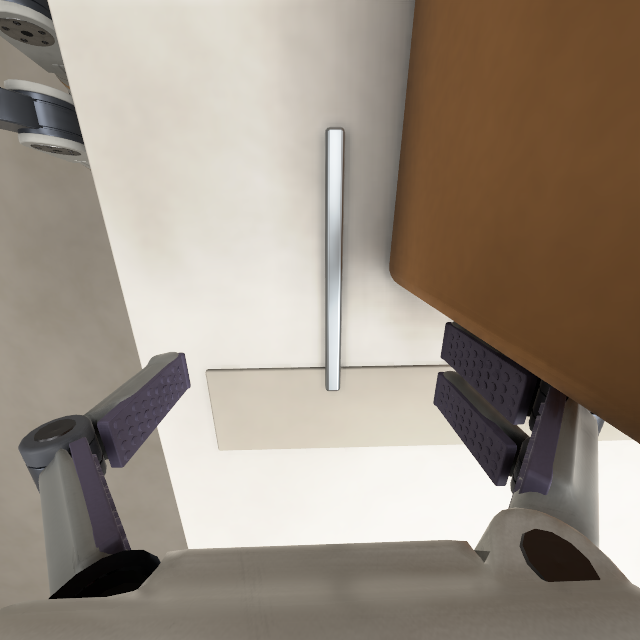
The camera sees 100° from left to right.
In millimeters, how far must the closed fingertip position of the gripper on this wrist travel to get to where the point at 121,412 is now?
75

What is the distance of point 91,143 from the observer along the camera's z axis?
15.8cm

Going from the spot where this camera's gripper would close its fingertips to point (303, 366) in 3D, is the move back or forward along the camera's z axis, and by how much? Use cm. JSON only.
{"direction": "forward", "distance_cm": 8.2}

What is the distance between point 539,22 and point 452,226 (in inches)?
1.98

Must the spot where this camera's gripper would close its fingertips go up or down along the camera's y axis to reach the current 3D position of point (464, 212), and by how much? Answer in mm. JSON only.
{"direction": "up", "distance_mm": 59}

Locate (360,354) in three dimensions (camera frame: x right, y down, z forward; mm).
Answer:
(32, 27, 208)

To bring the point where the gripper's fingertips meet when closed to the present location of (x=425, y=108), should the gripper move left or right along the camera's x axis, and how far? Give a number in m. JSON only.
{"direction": "right", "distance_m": 0.051}

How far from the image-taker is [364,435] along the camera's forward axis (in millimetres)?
230

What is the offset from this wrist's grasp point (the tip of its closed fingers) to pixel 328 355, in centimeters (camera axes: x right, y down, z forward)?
(0.9, 0.4, 7.3)

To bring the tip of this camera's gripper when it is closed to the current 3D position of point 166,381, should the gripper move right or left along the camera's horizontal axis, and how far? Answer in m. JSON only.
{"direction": "left", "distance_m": 0.060}

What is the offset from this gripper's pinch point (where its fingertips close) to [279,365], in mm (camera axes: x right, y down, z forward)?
(-29, 13, 81)

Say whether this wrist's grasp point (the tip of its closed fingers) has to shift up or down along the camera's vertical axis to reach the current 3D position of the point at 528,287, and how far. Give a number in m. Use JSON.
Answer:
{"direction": "up", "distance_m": 0.030}

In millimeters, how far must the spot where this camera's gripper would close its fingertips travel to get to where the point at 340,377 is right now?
88

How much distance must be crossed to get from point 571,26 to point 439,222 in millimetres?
58

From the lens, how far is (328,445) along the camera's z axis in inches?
9.17

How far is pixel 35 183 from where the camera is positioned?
84.9 centimetres

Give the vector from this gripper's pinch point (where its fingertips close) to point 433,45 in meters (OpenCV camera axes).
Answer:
(0.052, -0.141, -0.013)

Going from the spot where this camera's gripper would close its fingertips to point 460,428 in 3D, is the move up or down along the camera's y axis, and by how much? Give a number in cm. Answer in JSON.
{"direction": "down", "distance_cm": 2.3}

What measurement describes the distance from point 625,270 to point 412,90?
14.7 centimetres

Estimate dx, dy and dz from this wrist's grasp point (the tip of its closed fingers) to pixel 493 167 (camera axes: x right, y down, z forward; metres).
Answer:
(0.052, -0.066, -0.052)
